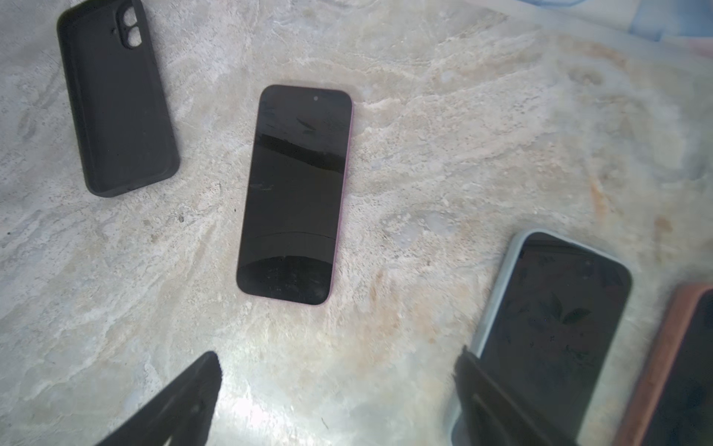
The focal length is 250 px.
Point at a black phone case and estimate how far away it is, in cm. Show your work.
Location: (117, 99)
Opposite edges: (71, 104), (161, 84)
Size in pixels = sqrt((161 - 71)**2 + (104 - 84)**2) = 92 px
True size ~ 7.8 cm
Depth = focal length * true size / size in pixels = 250 * 7.8 / 92 = 21.2 cm
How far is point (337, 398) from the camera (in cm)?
18.0
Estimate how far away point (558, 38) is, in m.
0.183
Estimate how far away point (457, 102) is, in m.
0.186
